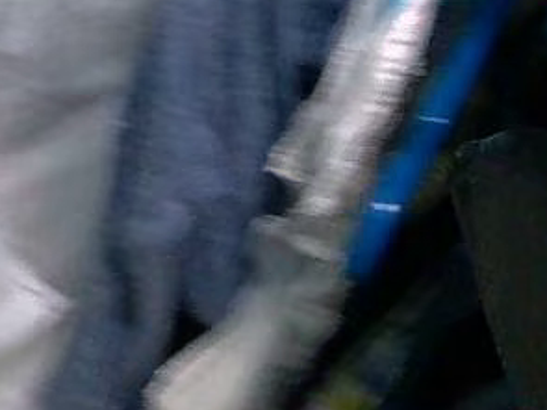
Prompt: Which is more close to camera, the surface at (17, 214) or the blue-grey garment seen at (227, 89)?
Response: The blue-grey garment seen at (227, 89).

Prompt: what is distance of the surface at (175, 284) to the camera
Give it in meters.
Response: Roughly 0.245 m.

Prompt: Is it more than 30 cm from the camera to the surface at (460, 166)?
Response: No.

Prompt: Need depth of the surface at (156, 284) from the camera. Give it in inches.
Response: Roughly 9.5 in.

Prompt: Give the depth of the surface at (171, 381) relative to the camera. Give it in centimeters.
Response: Roughly 27.5 cm.

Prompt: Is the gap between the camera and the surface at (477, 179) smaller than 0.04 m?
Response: No.

